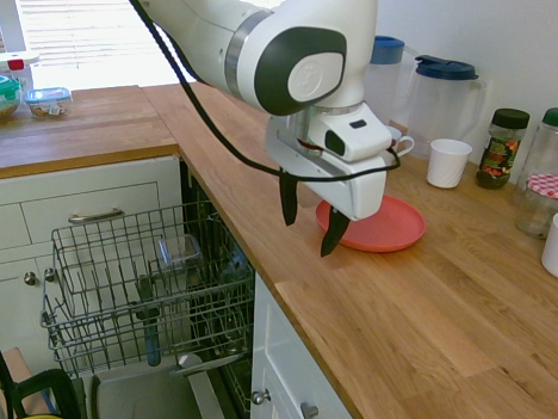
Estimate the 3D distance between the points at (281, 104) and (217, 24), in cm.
10.9
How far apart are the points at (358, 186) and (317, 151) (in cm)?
7.3
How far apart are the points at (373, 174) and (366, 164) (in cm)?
1.6
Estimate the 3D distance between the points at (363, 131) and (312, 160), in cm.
8.6
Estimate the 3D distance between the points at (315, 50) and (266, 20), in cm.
5.5
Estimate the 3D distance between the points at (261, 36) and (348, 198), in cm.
21.6
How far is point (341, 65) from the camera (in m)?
0.457
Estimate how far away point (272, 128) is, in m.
0.638
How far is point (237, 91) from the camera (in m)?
0.468
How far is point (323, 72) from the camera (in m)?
0.445
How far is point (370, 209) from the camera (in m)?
0.546
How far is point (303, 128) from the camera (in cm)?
54.1
